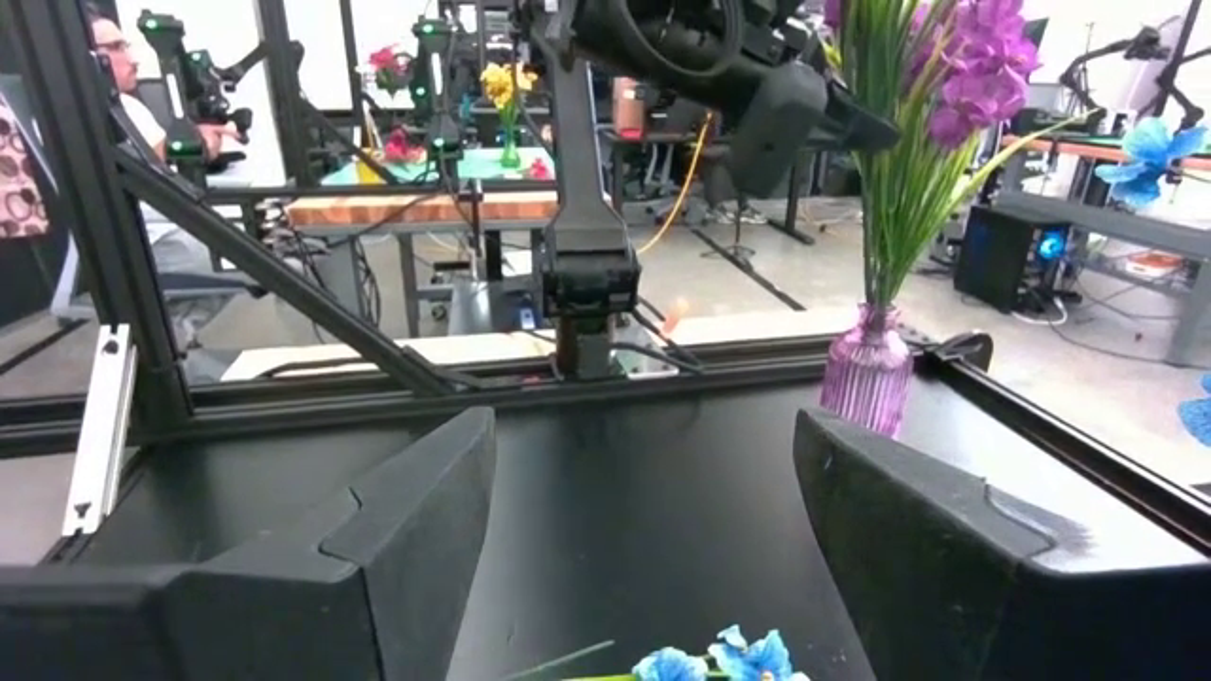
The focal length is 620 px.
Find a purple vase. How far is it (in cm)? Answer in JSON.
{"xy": [867, 371], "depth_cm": 44.6}
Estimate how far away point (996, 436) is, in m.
0.514
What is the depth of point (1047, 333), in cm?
289.4
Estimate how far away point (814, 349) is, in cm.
65.6
